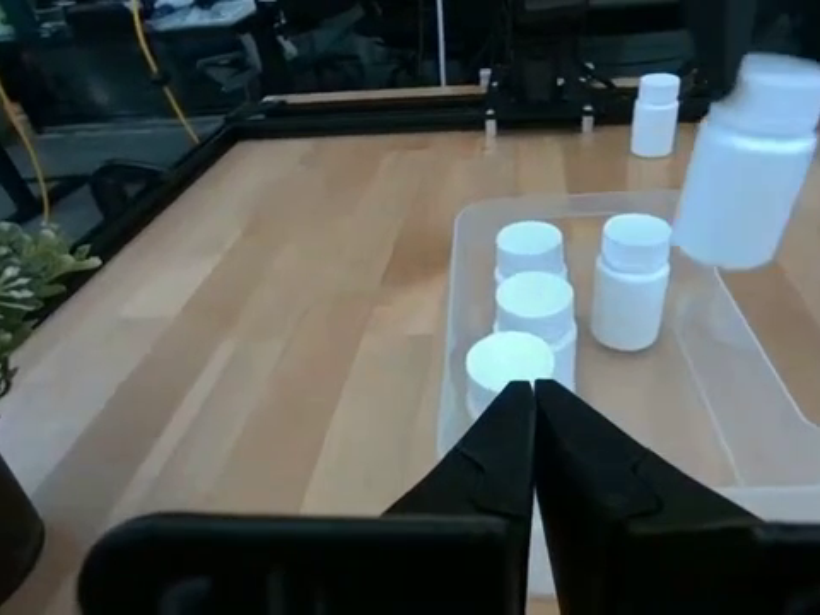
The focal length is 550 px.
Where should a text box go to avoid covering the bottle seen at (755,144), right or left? left
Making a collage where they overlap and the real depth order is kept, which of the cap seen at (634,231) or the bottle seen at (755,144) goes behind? the cap
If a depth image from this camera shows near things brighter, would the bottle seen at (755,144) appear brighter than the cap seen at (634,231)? yes
